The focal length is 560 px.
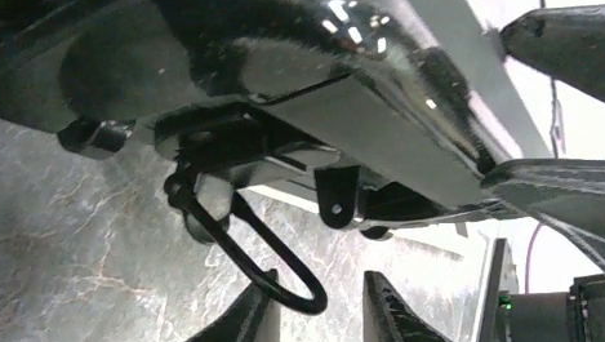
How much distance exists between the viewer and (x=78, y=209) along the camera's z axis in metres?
0.144

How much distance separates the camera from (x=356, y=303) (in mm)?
268

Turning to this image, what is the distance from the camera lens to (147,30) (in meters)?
0.070

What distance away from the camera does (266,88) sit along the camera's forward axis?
79 mm

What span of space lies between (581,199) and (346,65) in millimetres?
74

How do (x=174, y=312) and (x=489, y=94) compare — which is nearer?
(x=489, y=94)

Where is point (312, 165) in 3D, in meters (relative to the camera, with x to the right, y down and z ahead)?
(0.003, -0.001, 0.138)

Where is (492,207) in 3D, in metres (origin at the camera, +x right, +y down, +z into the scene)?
(0.055, 0.011, 0.159)

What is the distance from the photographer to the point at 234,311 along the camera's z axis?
110 mm

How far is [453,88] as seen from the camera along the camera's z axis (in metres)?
0.097

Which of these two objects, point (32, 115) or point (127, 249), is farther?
point (127, 249)

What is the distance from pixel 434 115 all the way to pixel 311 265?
0.498 feet

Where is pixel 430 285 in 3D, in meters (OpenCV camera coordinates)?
(0.085, 0.077, 0.364)

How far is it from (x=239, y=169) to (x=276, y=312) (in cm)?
3.5

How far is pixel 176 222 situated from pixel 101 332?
1.64 inches

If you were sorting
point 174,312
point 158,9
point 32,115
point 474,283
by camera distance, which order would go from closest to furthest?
1. point 158,9
2. point 32,115
3. point 174,312
4. point 474,283

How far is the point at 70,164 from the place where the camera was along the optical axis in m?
0.145

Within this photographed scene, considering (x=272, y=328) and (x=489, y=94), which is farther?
(x=489, y=94)

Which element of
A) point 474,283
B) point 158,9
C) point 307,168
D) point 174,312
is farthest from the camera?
point 474,283

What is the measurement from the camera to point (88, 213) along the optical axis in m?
0.147

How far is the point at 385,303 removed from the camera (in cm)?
11.2

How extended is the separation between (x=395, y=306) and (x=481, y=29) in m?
0.062

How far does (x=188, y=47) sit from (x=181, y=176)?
71 mm
